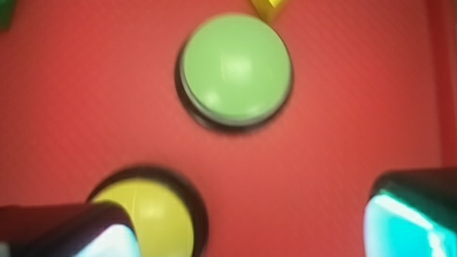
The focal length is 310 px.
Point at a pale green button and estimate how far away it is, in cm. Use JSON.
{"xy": [236, 70], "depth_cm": 21.4}
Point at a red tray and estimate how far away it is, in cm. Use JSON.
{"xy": [74, 103], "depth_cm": 22.5}
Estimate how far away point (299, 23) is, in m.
0.255
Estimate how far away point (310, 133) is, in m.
0.244
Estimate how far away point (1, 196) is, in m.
0.210
